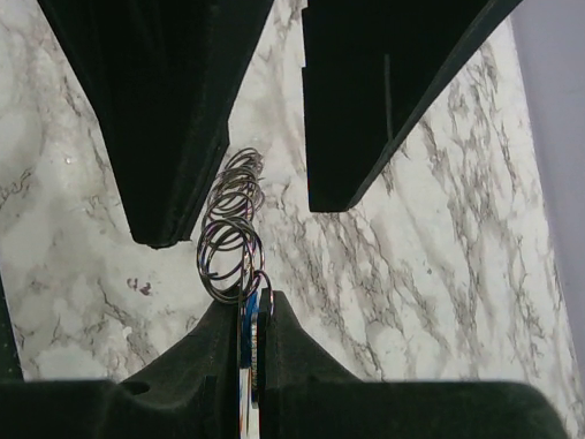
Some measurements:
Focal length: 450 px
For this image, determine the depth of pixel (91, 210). 32.8 centimeters, roughly.
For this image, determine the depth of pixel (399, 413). 3.2 centimeters, roughly.
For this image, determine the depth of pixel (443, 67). 11.4 centimeters, roughly.
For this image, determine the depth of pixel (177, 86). 7.7 centimeters, roughly.
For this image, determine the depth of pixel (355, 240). 46.9 centimeters, roughly.
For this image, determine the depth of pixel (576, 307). 69.3 centimeters, roughly.
